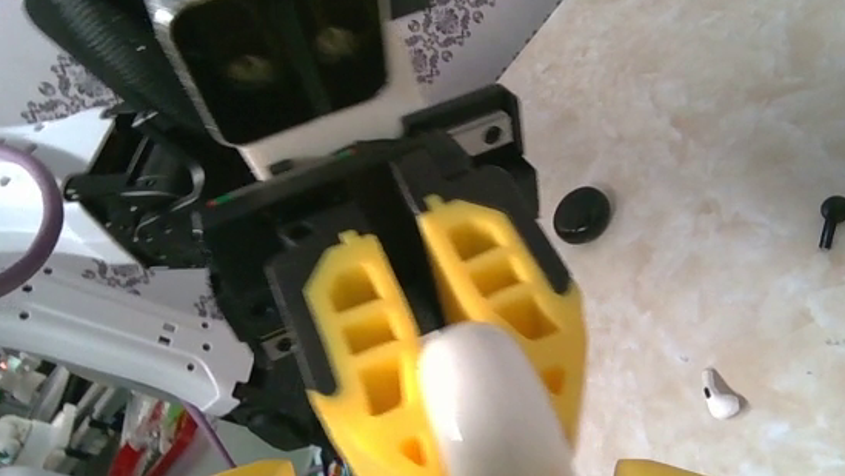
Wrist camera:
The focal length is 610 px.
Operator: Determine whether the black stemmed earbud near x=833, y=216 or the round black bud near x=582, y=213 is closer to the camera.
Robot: The black stemmed earbud.
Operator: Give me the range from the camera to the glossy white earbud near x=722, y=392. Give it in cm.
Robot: 34.9 centimeters.
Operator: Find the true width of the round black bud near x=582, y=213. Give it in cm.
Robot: 4.8 centimeters.
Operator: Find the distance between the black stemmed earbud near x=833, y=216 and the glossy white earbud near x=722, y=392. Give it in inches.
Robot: 4.7 inches.
